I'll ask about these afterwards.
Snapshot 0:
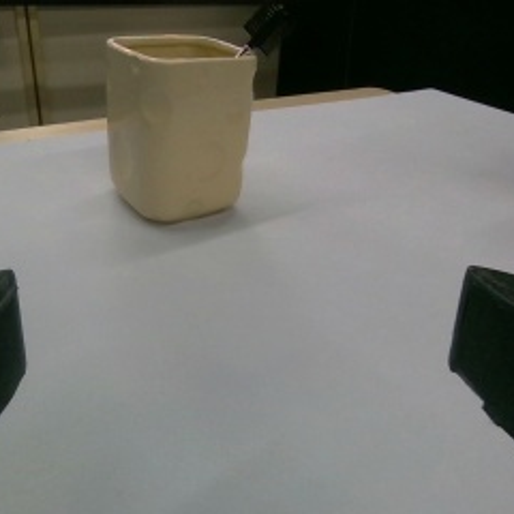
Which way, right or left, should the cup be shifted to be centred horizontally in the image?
right
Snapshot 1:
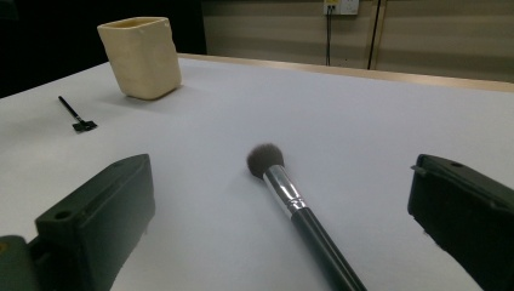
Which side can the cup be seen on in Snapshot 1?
left
